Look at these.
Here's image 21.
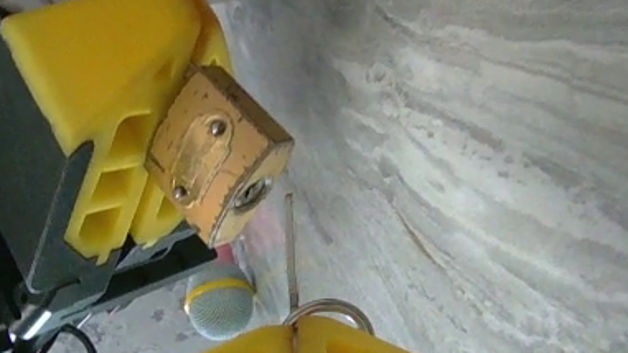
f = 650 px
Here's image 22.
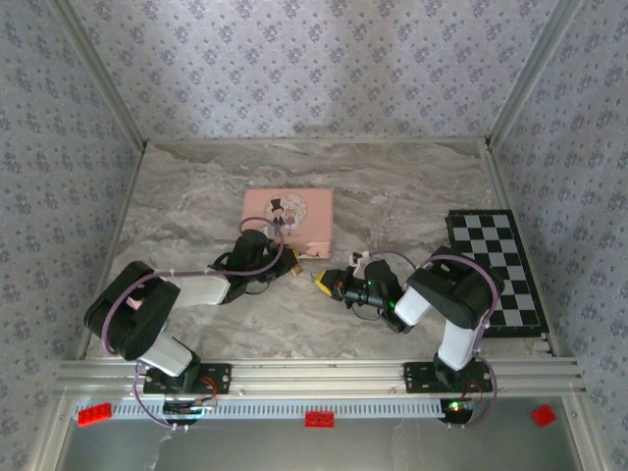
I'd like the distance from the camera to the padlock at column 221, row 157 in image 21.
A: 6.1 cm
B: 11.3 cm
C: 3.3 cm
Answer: B
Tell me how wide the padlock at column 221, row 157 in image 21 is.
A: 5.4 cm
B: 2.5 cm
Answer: B
